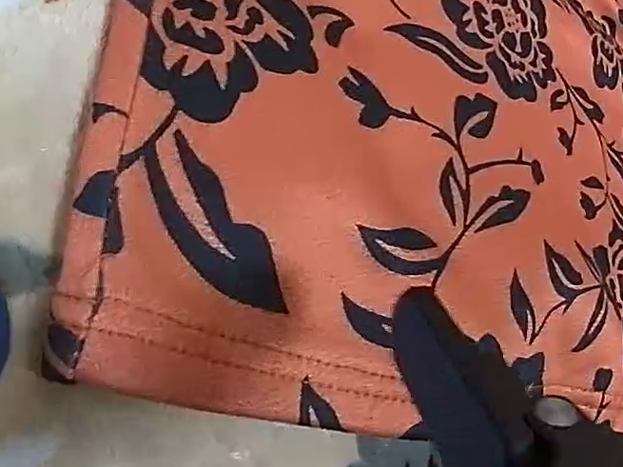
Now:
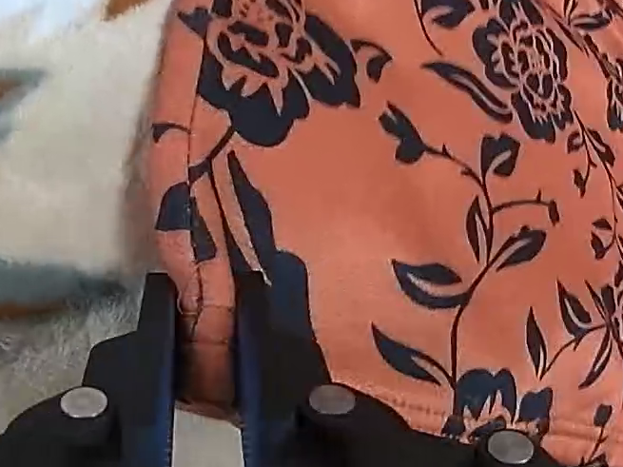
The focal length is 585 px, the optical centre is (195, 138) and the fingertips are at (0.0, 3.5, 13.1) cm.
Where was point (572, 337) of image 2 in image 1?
[562, 299]
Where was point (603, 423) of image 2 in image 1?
[604, 388]
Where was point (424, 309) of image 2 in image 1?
[397, 275]
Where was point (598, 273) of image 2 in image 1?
[590, 233]
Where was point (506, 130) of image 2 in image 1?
[481, 90]
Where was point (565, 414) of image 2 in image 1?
[559, 379]
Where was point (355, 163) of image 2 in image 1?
[315, 129]
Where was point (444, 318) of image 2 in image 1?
[419, 284]
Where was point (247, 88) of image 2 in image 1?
[188, 68]
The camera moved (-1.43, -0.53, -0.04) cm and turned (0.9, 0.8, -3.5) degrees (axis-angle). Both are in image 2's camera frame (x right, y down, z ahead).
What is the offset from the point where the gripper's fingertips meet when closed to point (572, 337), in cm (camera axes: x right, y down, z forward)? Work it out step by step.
Same point in image 1: (562, 299)
Lens distortion: too large to triangulate
Depth by eye ≈ 16.9 cm
Right of the camera ≈ 13.5 cm
Down from the camera ≈ 7.1 cm
From the fingertips = (right, down, depth) − fingertips = (13.5, 7.1, 16.9) − (0.0, 3.5, 13.1) = (13.5, 3.6, 3.8) cm
If I closed now, would that point be between the fingertips? no
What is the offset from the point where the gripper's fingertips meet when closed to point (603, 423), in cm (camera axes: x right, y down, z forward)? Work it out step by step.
Same point in image 1: (604, 388)
Lens distortion: too large to triangulate
Depth by eye ≈ 17.4 cm
Right of the camera ≈ 16.7 cm
Down from the camera ≈ 11.7 cm
From the fingertips = (right, down, depth) − fingertips = (16.7, 11.7, 17.4) − (0.0, 3.5, 13.1) = (16.7, 8.2, 4.3) cm
If I closed now, would that point be between the fingertips? no
